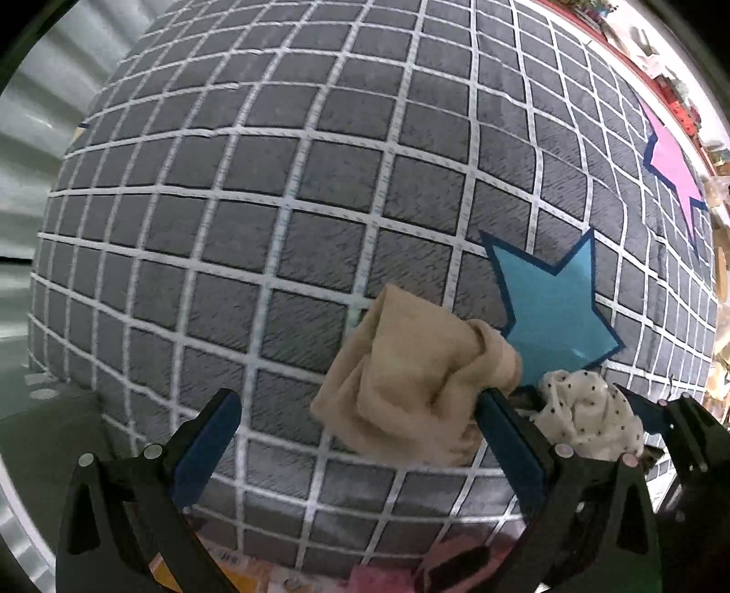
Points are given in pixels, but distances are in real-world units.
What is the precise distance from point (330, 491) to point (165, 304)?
0.139 meters

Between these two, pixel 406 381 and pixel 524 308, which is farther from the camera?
pixel 524 308

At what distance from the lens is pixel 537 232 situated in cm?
13.5

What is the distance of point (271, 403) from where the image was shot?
0.132 metres

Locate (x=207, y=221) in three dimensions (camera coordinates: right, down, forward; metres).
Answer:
(-0.080, -0.047, 0.128)

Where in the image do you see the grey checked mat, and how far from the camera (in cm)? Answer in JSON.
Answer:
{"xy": [274, 237], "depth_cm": 13.0}

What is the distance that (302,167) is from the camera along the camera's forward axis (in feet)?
0.425

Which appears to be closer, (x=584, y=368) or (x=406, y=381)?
(x=406, y=381)

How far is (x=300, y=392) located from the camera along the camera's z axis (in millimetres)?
133

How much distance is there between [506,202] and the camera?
0.440ft

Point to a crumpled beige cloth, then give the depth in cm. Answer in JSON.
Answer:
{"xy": [411, 383], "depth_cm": 11.7}

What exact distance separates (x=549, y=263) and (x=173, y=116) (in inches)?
10.17

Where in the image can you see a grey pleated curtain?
[41,137]

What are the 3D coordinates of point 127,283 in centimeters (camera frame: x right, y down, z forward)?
(-13.9, -1.6, 12.7)

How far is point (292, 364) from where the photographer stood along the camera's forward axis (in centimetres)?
13.2

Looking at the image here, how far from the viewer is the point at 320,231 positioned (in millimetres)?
131

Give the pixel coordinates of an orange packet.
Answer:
[256,570]

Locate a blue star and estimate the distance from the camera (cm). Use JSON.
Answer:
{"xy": [552, 315], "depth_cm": 13.7}

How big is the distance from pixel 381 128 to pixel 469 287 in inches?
3.84

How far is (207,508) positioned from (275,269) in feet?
0.540

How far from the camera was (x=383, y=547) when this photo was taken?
0.452 ft
